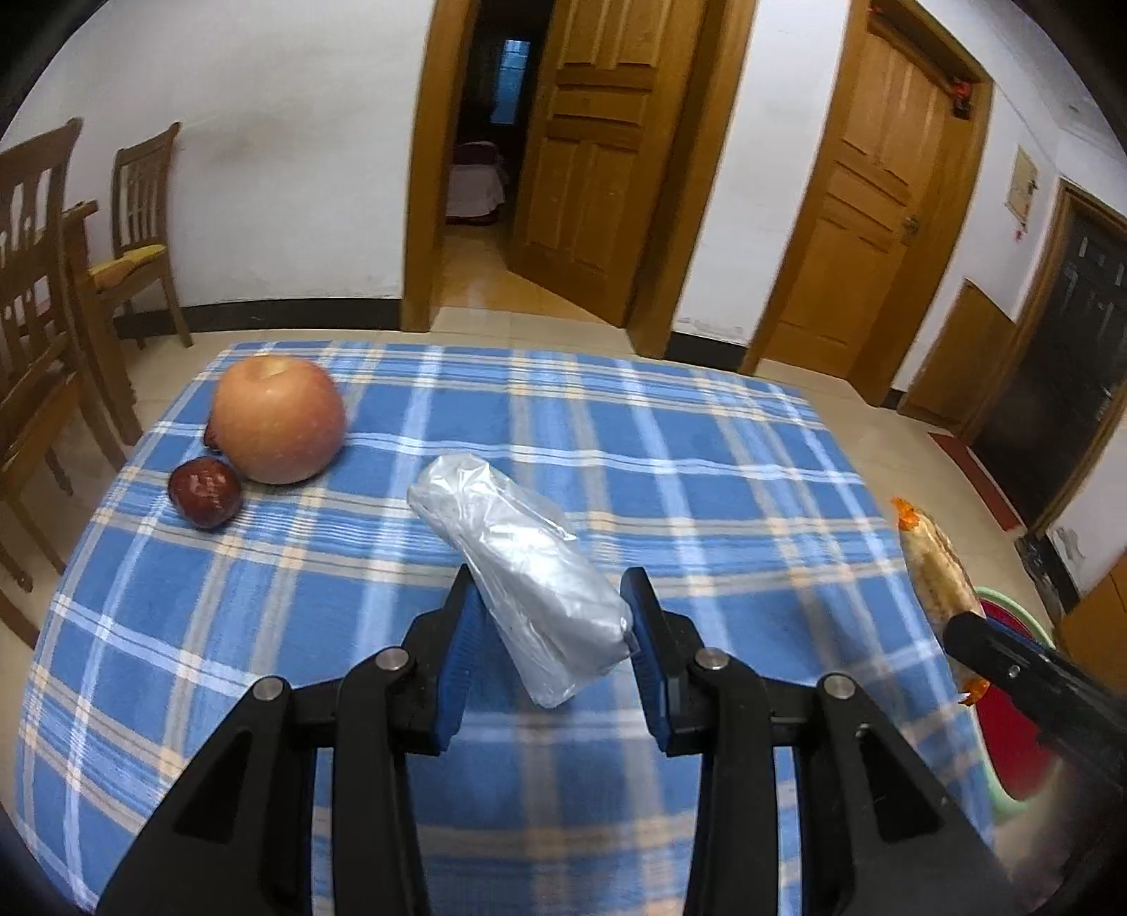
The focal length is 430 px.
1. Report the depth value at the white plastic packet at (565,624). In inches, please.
Approx. 3.9 in.
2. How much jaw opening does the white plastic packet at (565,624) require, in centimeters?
Approx. 2.8 cm.
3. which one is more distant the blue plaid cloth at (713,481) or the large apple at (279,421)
The blue plaid cloth.
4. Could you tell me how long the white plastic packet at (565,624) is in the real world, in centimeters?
Approx. 7.1 cm.
